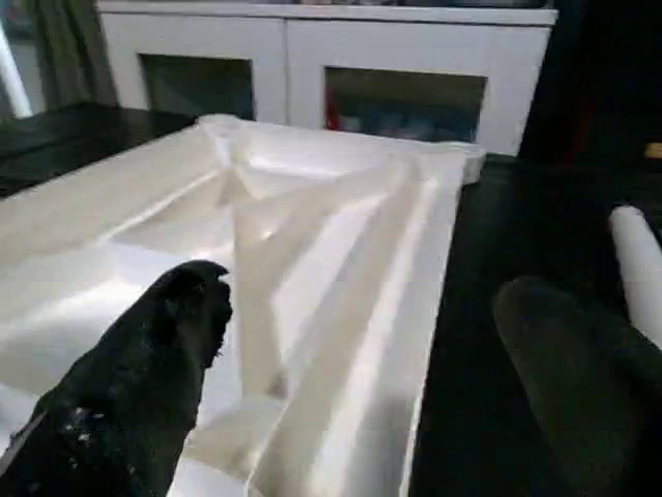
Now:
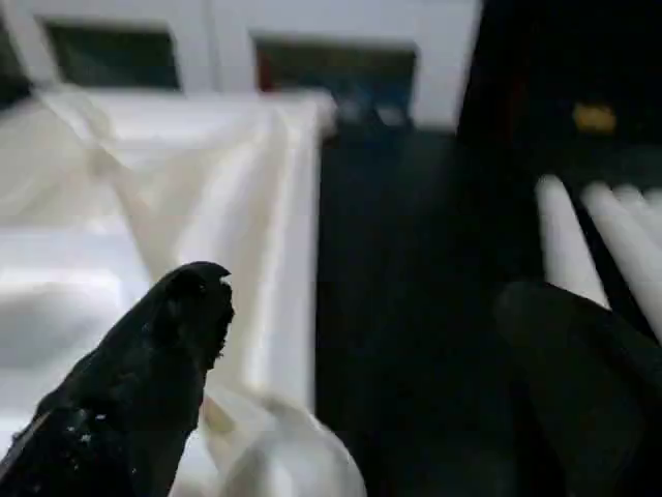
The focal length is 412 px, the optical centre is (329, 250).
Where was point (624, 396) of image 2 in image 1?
on the gripper
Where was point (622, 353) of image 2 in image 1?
on the gripper
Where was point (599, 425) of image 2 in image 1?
on the gripper
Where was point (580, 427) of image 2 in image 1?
on the gripper
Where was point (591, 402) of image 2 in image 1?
on the gripper
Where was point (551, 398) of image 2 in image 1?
on the gripper
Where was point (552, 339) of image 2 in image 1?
on the gripper
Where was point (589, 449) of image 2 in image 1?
on the gripper
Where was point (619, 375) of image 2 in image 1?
on the gripper
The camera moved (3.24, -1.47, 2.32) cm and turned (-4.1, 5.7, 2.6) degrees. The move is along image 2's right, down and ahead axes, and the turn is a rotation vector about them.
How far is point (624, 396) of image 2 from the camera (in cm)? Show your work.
Same point in image 1: it moves with the camera, so can't triangulate
Depth by eye ≈ 6.2 cm
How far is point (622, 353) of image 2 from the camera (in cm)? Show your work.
Same point in image 1: it moves with the camera, so can't triangulate
Depth by eye ≈ 6.5 cm
